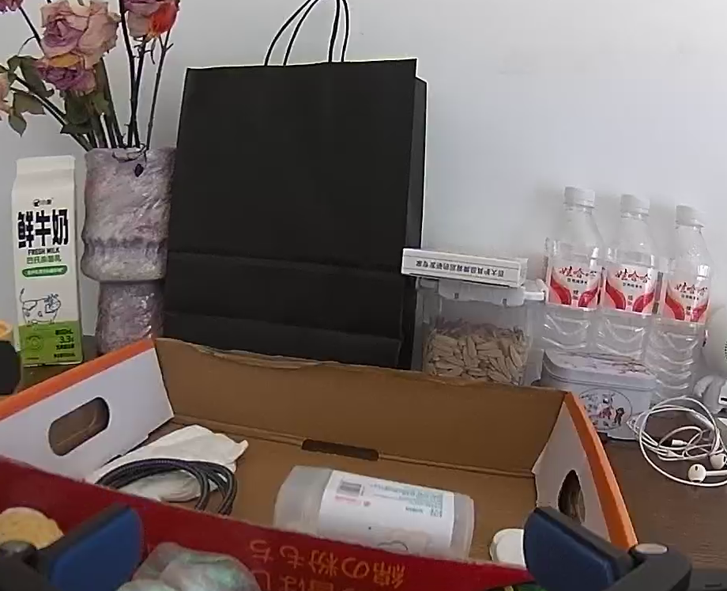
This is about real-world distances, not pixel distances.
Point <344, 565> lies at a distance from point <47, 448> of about 0.221 m.
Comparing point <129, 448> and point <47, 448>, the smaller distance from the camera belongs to point <47, 448>.
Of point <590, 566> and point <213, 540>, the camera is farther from point <213, 540>.
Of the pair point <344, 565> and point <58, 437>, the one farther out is point <58, 437>.
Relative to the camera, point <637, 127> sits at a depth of 0.586 m.
